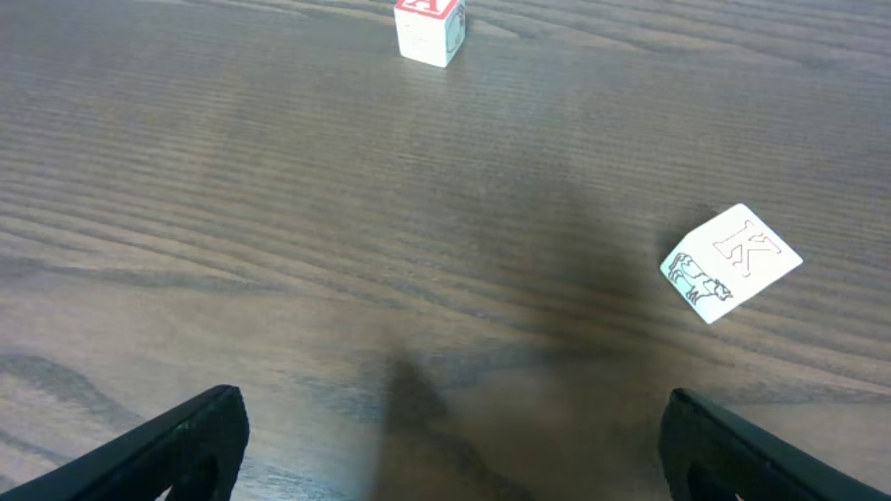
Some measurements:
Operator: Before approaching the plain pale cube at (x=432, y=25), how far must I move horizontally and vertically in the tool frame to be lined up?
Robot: Move 0.8 cm left and 7.5 cm up.
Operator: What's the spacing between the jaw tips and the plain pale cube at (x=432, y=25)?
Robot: I estimate 20.9 cm.
